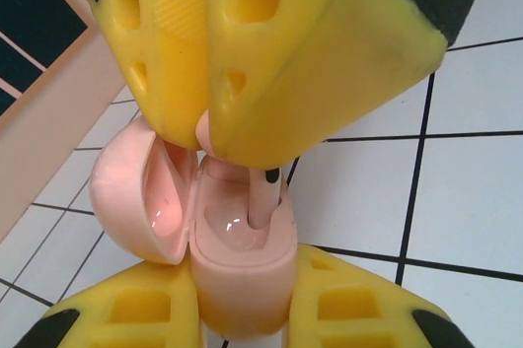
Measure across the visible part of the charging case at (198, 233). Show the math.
True size ≈ 4.1 cm
Edges: (89, 184), (295, 278)
Apparent size = √((295 − 89)² + (278 − 184)²) = 226 px
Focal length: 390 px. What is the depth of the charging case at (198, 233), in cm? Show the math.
Depth = focal length × true size ÷ apparent size = 390 × 4.1 ÷ 226 = 7.1 cm
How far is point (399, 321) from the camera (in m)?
0.059
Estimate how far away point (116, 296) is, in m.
0.067
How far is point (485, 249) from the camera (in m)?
0.215
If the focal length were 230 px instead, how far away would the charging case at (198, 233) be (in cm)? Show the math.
Depth = focal length × true size ÷ apparent size = 230 × 4.1 ÷ 226 = 4.2 cm
